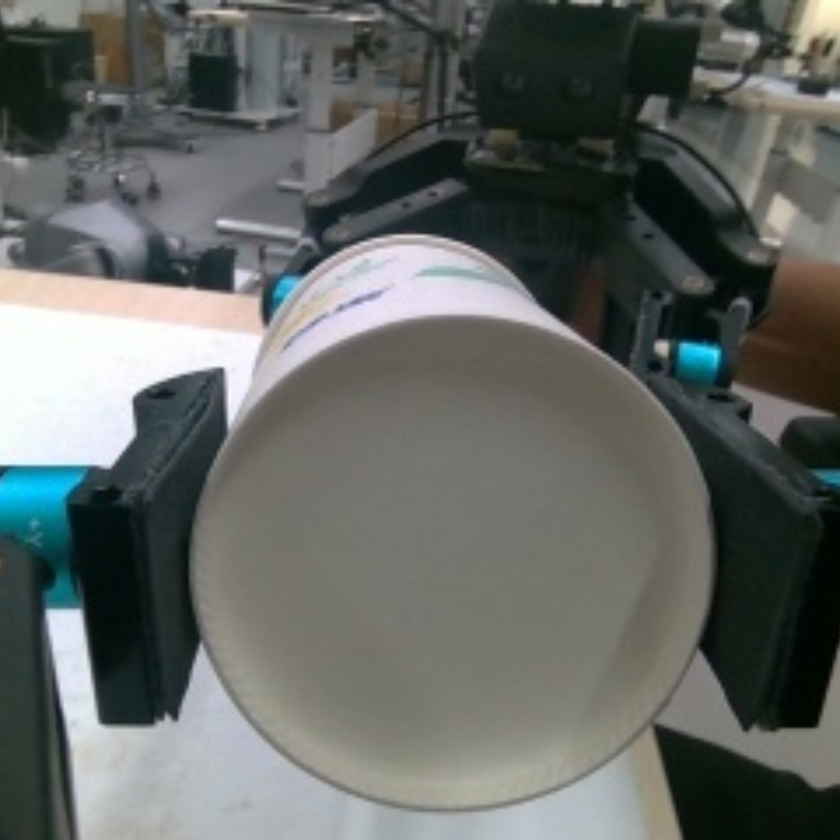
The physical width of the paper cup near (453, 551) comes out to 5.5 cm.
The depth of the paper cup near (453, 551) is 7.8 cm.
